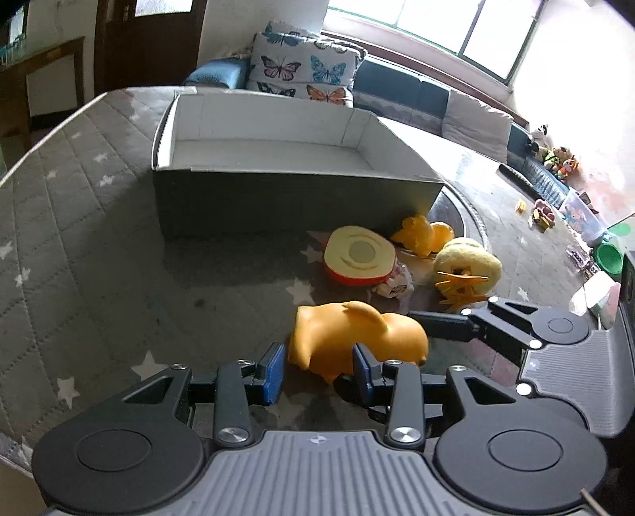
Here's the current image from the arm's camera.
As seen in the photo, which lies farther from the camera: the surface at <210, 206> or the surface at <335, 359>? Answer: the surface at <210, 206>
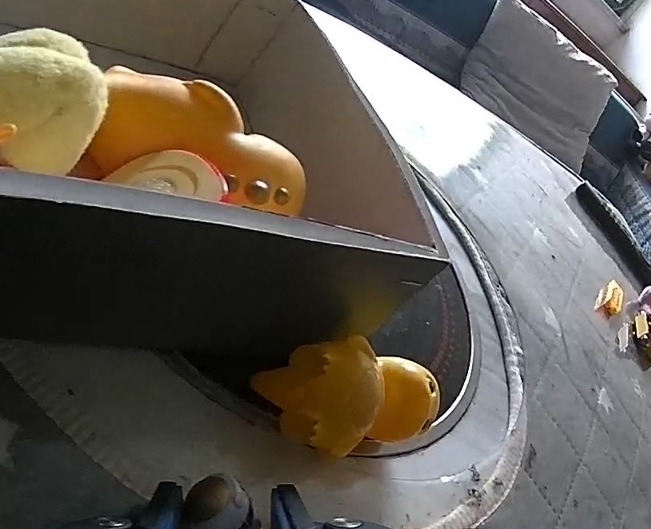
As seen in the photo, which lies farther from the camera: the surface at <196, 361> or the surface at <124, 319>? Answer: the surface at <196, 361>
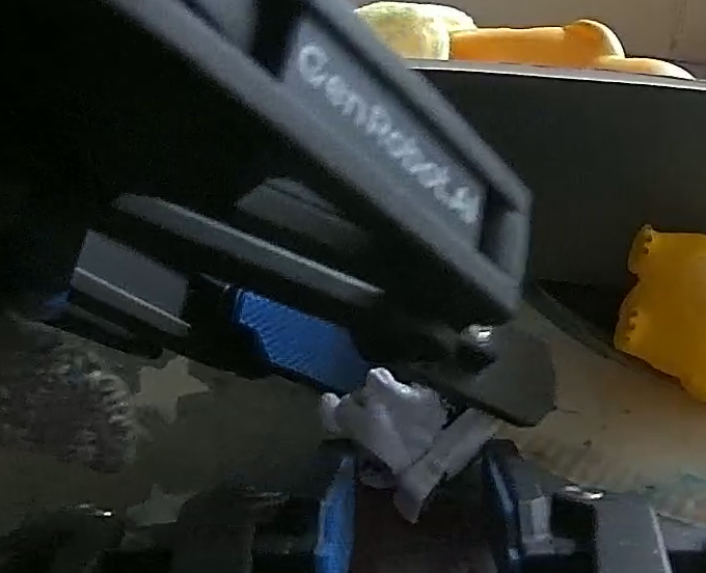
As seen in the photo, which lies farther from the camera: the surface at <41, 179> or the surface at <296, 436>? Answer: the surface at <296, 436>
